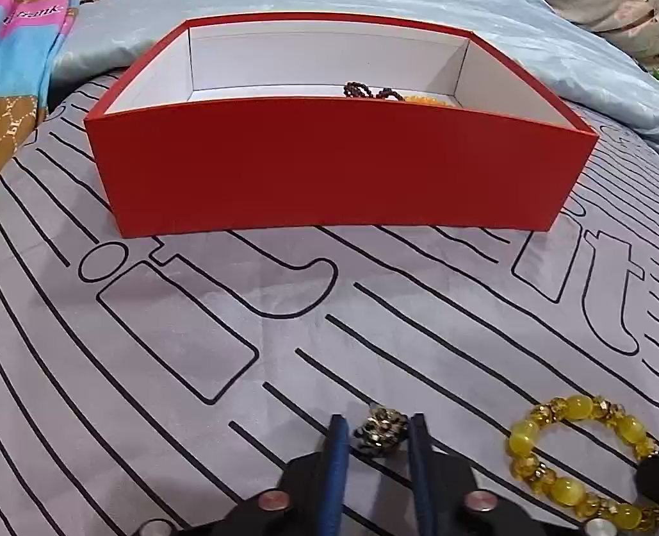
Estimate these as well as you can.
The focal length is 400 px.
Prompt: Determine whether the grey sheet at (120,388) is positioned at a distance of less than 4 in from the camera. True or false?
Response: False

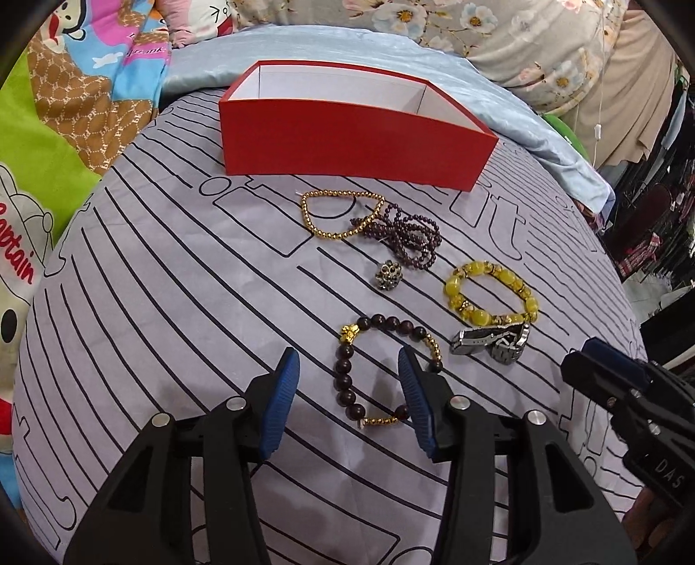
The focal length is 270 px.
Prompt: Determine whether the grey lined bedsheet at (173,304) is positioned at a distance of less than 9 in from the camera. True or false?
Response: True

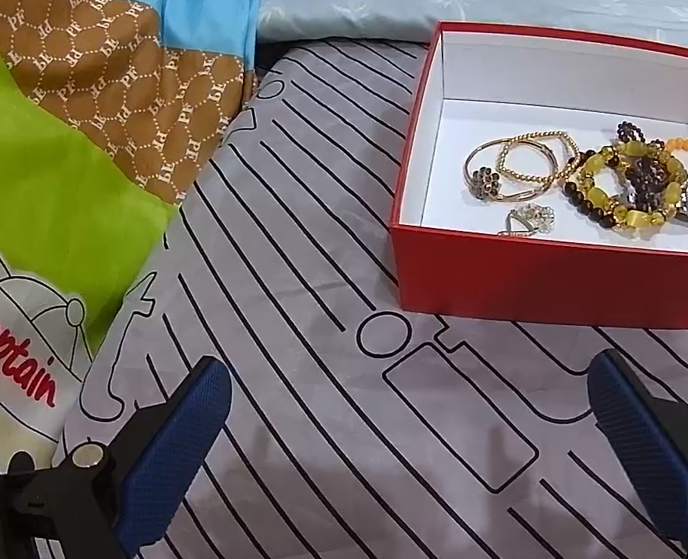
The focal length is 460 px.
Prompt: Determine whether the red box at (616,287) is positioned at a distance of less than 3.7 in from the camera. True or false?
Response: False

